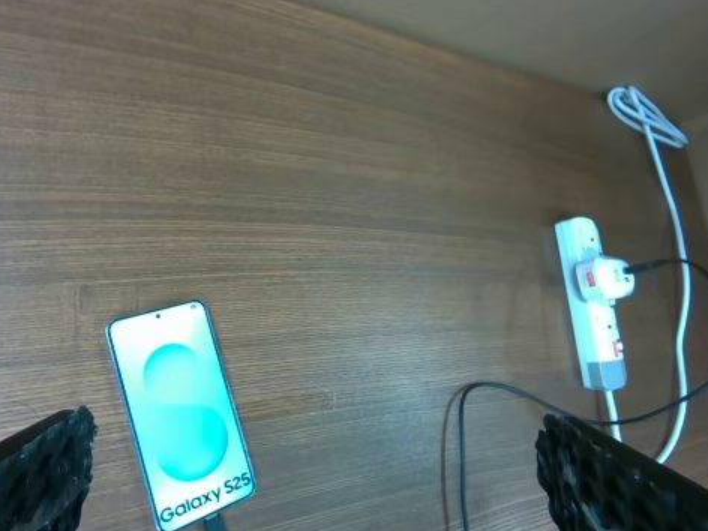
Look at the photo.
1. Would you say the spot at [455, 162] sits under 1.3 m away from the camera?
yes
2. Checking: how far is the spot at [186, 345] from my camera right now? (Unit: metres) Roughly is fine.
about 0.34 m
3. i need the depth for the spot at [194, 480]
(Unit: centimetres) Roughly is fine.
about 32 cm
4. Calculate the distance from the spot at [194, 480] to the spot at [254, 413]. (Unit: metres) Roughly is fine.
about 0.06 m
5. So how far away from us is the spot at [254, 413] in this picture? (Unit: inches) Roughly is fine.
about 14 in
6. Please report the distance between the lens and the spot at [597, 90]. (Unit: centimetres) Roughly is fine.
about 74 cm
